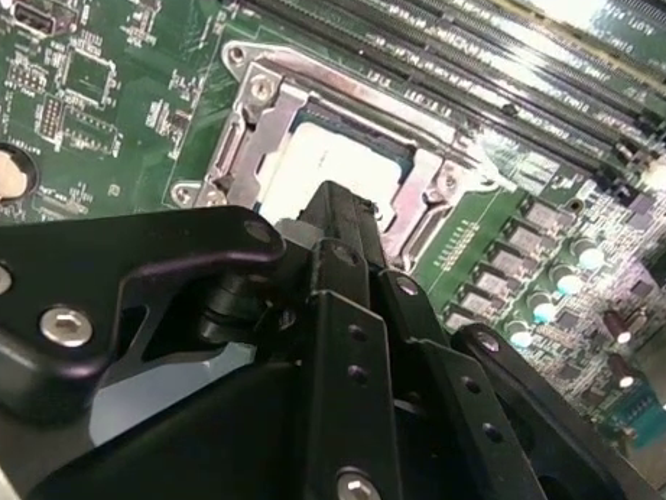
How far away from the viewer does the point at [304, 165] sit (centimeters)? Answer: Maybe 19.7 centimeters.
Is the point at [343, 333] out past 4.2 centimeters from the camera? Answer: Yes.
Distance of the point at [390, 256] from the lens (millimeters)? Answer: About 214 millimeters from the camera.
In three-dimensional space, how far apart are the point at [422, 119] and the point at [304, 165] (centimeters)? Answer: Approximately 4.2 centimeters.
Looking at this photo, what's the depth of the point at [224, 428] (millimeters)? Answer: It's about 72 millimeters away.
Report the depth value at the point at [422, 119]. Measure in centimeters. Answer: 19.1 centimeters or so.
